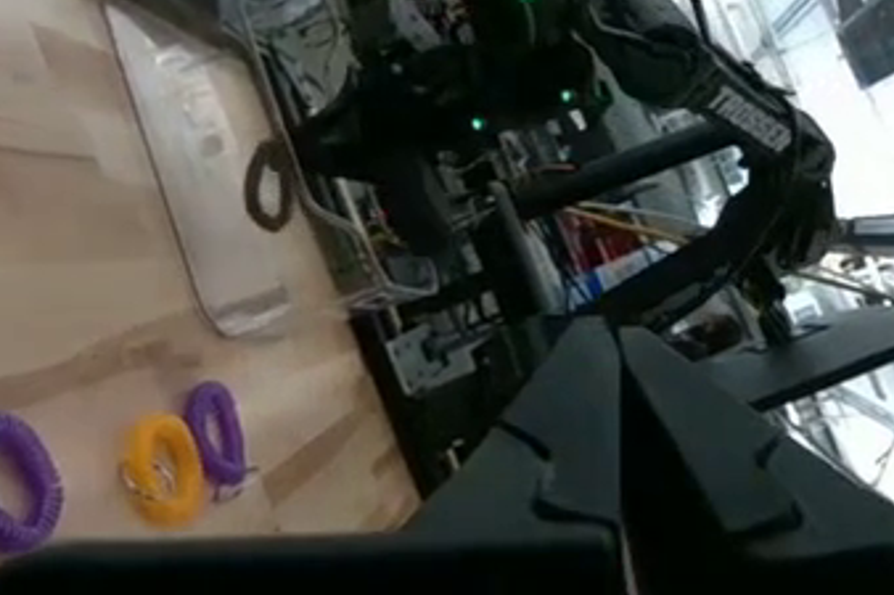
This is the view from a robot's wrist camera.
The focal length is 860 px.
Which side would I find the orange keychain at (170, 485) on relative to my fingers, left or right? left
Forward gap along the approach axis between gripper tips and the orange keychain at (170, 485)? Roughly is fine. about 265 mm
vertical offset of the orange keychain at (170, 485) from the tool axis in the gripper's frame? Roughly is fine. 226 mm down
